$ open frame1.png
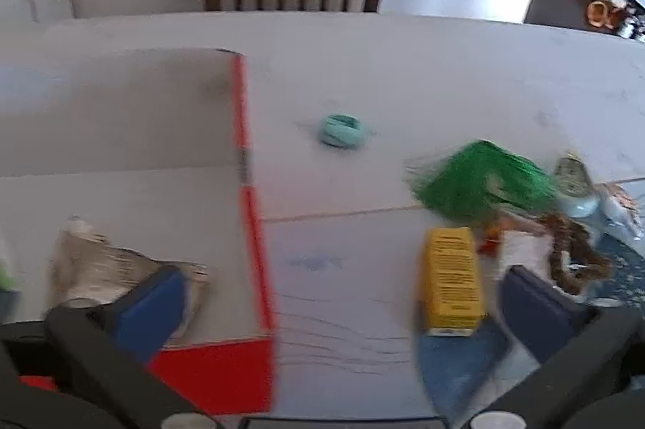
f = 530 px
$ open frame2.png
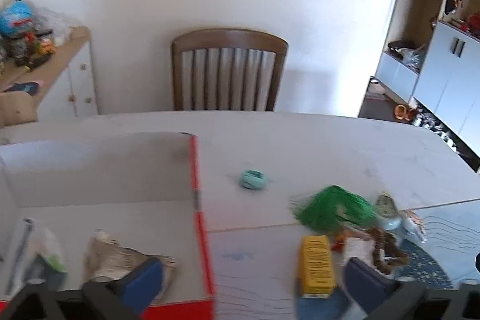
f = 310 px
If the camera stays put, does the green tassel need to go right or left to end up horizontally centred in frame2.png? Left.
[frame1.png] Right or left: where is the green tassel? Right.
